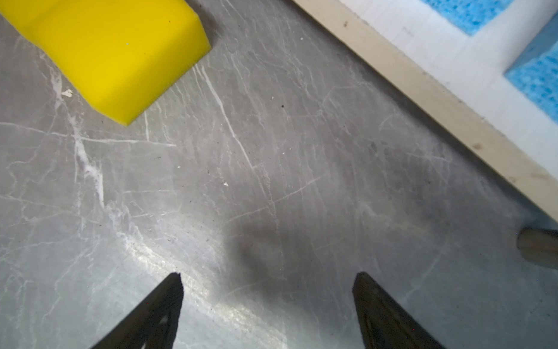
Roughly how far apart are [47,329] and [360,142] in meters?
0.244

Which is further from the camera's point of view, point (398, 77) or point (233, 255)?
point (233, 255)

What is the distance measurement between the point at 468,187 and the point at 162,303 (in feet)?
0.665

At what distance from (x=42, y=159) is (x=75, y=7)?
3.95 inches

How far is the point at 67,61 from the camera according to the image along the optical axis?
117 millimetres

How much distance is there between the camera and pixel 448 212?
0.151m

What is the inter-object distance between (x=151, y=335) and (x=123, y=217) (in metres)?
0.095

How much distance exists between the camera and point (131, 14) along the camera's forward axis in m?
0.122

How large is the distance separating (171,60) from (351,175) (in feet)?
0.483

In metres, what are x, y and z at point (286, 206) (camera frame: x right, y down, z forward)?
(0.005, 0.021, 0.145)

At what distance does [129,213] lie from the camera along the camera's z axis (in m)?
0.138

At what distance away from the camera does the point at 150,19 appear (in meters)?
0.123

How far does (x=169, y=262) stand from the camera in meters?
0.136

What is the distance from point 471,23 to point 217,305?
19.5 cm

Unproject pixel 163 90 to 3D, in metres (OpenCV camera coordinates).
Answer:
(-0.087, -0.059, 0.145)

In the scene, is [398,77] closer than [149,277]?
Yes

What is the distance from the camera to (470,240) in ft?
0.493

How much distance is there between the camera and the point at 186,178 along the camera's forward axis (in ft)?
0.468

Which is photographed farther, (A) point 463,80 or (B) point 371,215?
(B) point 371,215

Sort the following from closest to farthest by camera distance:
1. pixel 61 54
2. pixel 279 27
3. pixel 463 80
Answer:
1. pixel 463 80
2. pixel 61 54
3. pixel 279 27

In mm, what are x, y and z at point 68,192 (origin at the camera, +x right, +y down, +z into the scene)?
(-150, 12, 137)

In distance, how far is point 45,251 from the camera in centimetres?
13.2

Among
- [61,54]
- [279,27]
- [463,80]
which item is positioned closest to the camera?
[463,80]
